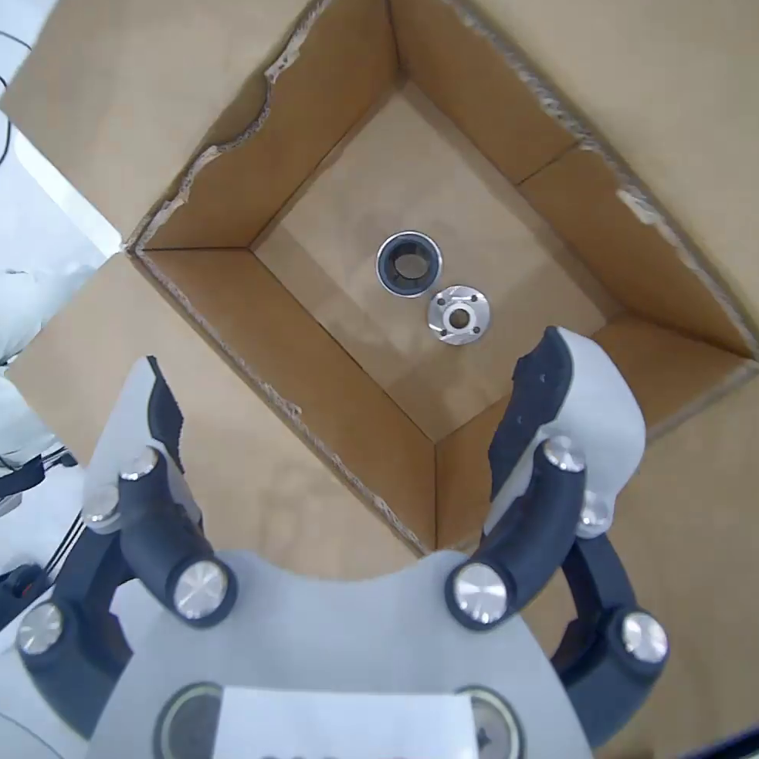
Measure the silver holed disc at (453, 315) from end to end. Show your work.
True size: about 5.8 cm
Edge pixels: (428, 315), (489, 315)
Apparent size = 489 - 428 = 61 px
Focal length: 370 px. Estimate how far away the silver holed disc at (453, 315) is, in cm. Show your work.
Depth = focal length * true size / apparent size = 370 * 5.8 / 61 = 35.2 cm
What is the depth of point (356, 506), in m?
0.240
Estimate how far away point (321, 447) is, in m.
0.246
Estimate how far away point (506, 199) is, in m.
0.319
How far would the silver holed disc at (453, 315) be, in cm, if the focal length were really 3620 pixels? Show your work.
Depth = focal length * true size / apparent size = 3620 * 5.8 / 61 = 344.2 cm
